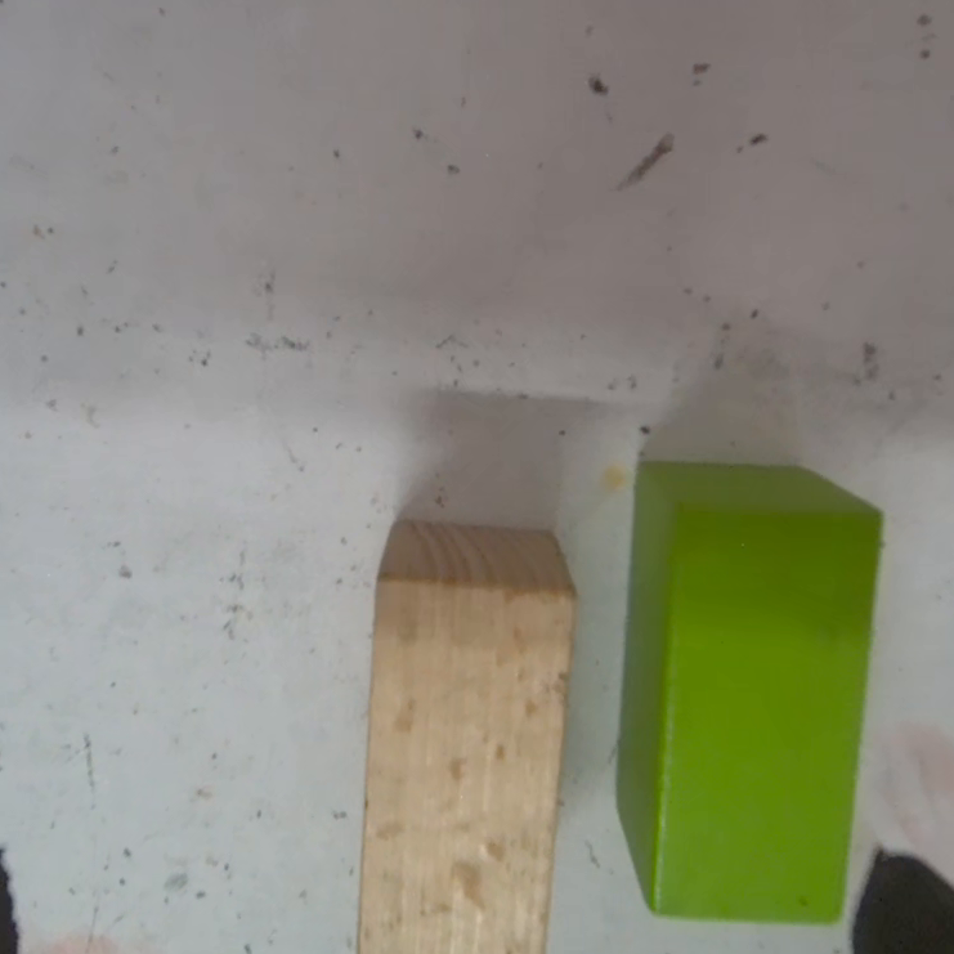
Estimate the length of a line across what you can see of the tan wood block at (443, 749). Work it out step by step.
Physical span: about 2.8 cm
Endpoints: (368, 744), (561, 759)
Span in the image = sqrt((561 - 368)^2 + (759 - 744)^2) = 194 px
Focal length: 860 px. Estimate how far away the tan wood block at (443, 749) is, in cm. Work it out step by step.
Distance = focal length * physical span / span in the image = 860 * 2.8 / 194 = 12.4 cm
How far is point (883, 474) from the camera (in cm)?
15.0
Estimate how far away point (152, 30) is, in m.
0.143
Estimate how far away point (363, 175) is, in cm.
14.5
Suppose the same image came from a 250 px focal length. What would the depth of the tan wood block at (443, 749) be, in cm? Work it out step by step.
Distance = focal length * physical span / span in the image = 250 * 2.8 / 194 = 3.6 cm
